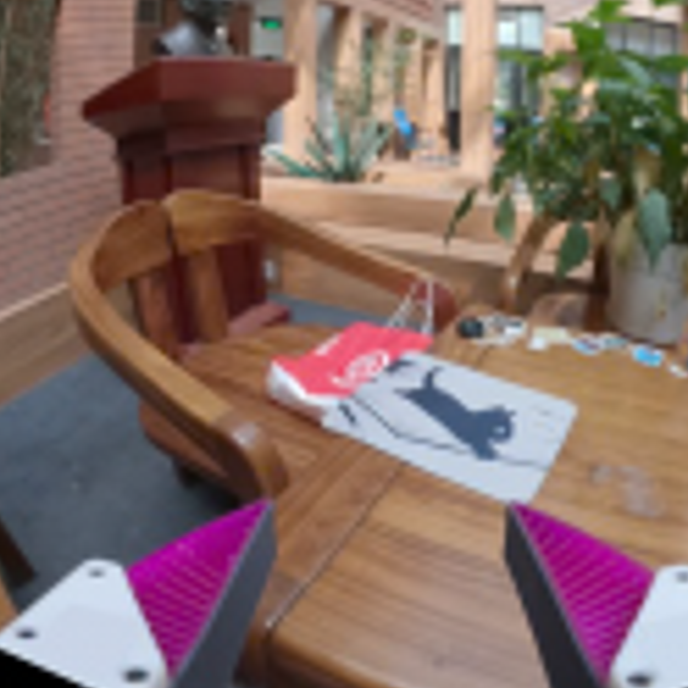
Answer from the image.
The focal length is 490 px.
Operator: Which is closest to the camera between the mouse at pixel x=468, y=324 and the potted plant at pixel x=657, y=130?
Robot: the mouse
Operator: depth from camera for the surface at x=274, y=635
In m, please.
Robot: 0.32 meters
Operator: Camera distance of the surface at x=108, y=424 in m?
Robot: 1.49 meters
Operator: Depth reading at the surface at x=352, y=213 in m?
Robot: 2.50 meters
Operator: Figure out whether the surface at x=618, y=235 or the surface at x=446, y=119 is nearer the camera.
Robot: the surface at x=618, y=235
